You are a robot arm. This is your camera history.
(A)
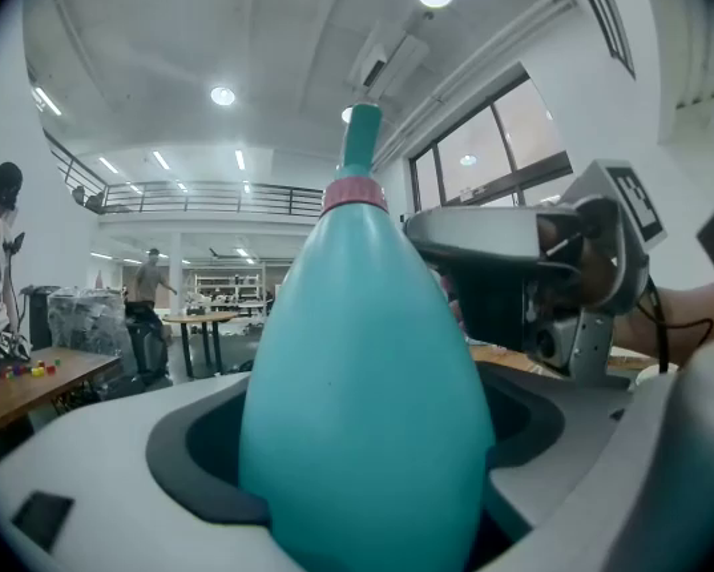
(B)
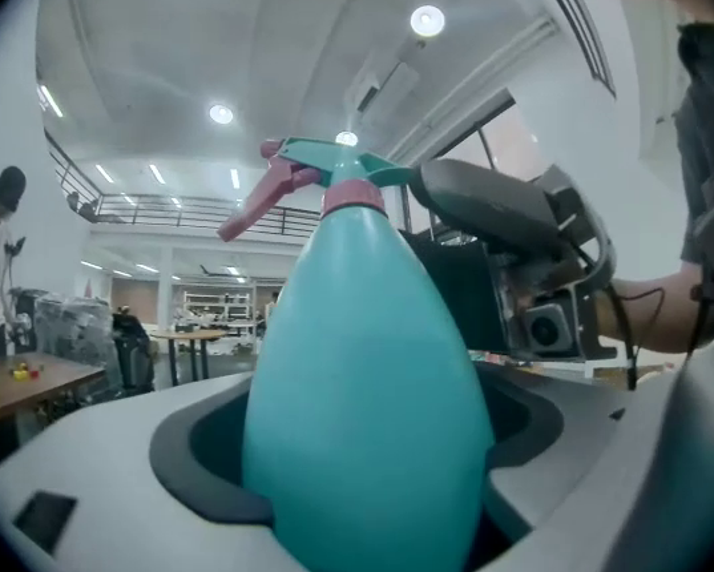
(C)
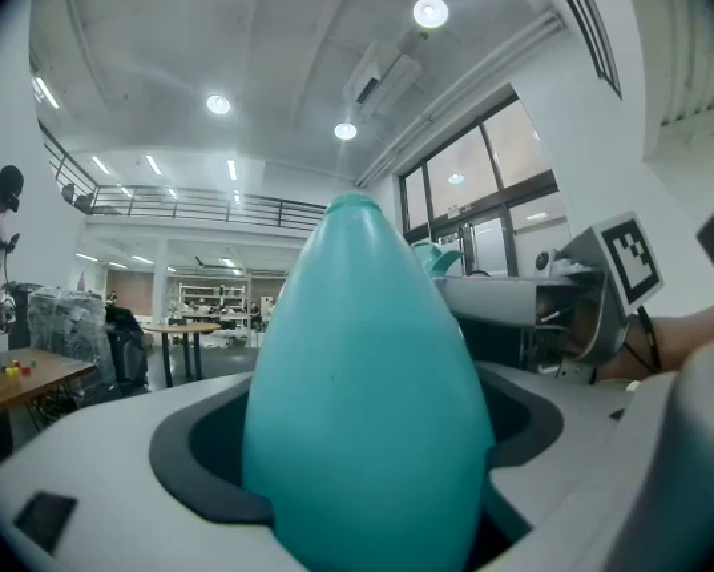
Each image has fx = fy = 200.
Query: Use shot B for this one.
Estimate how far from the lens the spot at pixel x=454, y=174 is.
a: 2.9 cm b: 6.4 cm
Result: b: 6.4 cm
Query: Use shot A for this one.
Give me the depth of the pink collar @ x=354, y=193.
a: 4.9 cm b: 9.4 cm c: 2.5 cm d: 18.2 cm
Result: b: 9.4 cm
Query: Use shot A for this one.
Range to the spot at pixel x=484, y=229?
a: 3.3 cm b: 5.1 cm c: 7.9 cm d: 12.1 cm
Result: c: 7.9 cm
